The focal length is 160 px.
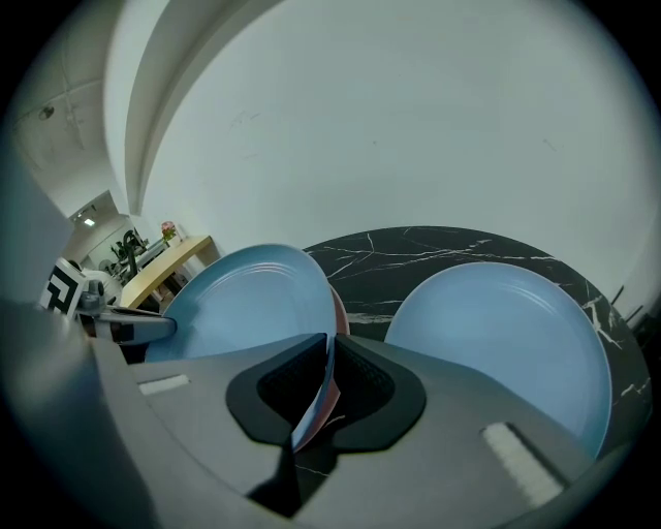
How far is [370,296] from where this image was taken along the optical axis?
0.198 m

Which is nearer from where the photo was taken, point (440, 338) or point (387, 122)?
point (440, 338)

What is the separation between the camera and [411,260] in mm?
230

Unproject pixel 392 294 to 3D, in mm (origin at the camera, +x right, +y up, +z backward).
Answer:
(81, -47, -190)

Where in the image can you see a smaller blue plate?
(507, 331)

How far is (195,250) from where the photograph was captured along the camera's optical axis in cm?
65.3

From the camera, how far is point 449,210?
0.257 metres

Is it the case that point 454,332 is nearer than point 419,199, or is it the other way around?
point 454,332

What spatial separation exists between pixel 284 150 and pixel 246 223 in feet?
1.030

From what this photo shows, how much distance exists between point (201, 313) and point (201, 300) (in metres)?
0.020

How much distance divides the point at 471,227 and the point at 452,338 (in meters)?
0.257

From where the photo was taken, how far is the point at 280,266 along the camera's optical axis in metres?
0.175

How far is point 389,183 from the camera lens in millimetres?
278

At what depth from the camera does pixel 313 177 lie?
331 mm

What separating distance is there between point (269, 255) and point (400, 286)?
17.4cm

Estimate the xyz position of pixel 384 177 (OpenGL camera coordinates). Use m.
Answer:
(0.106, 0.159, -0.275)

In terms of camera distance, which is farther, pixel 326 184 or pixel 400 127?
pixel 326 184

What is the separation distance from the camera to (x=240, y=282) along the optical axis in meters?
0.189
